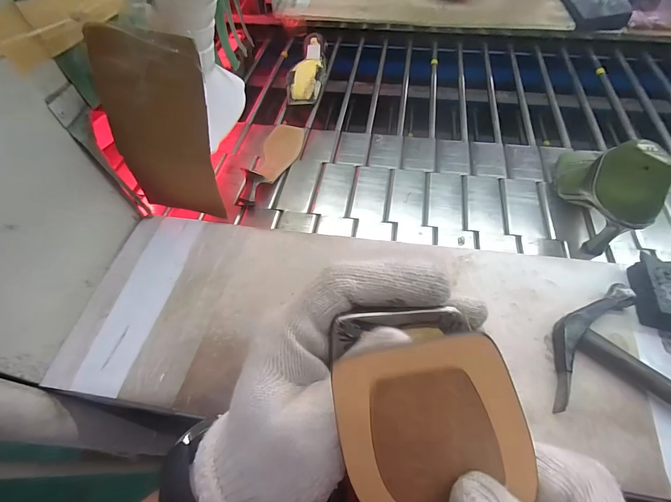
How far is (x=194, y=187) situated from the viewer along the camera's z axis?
45.3 centimetres

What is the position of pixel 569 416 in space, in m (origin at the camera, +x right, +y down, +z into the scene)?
(0.234, 0.166, 0.334)

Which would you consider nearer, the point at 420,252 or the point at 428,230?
the point at 420,252

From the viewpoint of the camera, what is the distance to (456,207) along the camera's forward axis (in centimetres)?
56.1

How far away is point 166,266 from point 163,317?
0.238 ft

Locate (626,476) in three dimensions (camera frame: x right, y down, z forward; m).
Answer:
(0.271, 0.210, 0.311)

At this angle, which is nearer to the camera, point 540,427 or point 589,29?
point 540,427

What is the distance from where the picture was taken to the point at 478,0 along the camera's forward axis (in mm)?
891

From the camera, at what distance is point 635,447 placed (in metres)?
0.321

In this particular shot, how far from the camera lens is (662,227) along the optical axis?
522 millimetres

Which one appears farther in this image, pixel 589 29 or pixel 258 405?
pixel 589 29

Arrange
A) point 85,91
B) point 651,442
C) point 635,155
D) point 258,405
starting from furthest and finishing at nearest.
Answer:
1. point 635,155
2. point 85,91
3. point 651,442
4. point 258,405

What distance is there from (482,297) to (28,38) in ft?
1.776

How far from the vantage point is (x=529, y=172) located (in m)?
0.605

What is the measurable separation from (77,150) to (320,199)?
33.3cm

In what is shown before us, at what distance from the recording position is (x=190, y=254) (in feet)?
1.509

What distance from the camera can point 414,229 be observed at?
53.9 centimetres

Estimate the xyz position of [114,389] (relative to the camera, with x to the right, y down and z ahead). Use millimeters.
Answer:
(-237, 149, 365)

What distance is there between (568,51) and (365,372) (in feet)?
3.563

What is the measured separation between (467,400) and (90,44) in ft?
1.551

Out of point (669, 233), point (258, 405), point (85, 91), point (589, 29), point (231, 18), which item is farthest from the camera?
point (589, 29)

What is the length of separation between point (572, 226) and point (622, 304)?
195 millimetres

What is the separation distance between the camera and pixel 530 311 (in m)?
0.395
